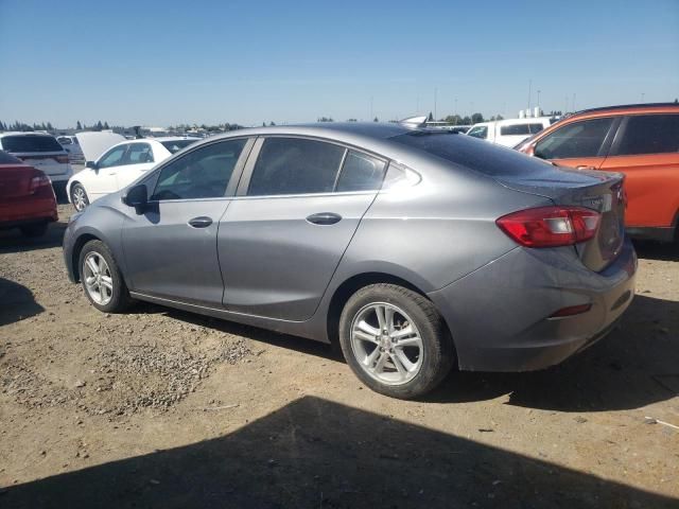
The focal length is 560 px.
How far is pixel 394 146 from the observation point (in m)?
3.38

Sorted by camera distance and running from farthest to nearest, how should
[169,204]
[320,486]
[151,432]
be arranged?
[169,204] → [151,432] → [320,486]

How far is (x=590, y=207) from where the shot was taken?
3.03 m

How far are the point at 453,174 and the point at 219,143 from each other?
1.95 metres

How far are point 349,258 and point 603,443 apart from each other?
1639 mm

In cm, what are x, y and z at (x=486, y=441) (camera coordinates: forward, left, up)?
(287, -76, -97)

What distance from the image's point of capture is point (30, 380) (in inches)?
148

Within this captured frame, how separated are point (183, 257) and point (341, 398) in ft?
5.50

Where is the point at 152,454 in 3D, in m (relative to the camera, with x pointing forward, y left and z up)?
(2.86, 0.96, -1.02)

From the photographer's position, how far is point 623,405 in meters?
3.15

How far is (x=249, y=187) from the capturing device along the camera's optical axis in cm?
391

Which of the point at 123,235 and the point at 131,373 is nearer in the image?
the point at 131,373

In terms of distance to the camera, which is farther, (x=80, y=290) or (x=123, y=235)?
(x=80, y=290)

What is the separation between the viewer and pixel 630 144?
20.0 feet

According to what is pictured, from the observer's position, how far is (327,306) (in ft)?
11.4

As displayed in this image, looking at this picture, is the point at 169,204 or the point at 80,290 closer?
the point at 169,204

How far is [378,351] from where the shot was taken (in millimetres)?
3340

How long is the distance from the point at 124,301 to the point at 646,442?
159 inches

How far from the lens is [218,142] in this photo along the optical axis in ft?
13.9

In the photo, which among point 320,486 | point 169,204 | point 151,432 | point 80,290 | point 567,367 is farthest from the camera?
point 80,290

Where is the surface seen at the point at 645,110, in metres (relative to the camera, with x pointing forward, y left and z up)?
(6.09, -3.34, 1.57)

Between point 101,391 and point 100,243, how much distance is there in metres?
1.75

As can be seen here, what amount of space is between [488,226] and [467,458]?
1.17 metres
